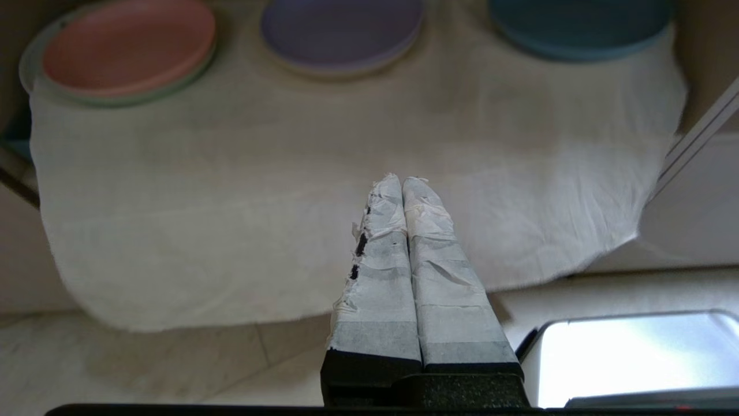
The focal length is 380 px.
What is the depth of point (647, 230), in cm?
57.4
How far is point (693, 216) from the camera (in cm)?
55.4
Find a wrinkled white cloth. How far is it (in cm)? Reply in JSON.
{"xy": [204, 184], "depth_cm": 38.7}
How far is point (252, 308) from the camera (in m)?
0.422
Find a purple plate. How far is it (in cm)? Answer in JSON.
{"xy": [329, 35], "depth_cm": 43.7}
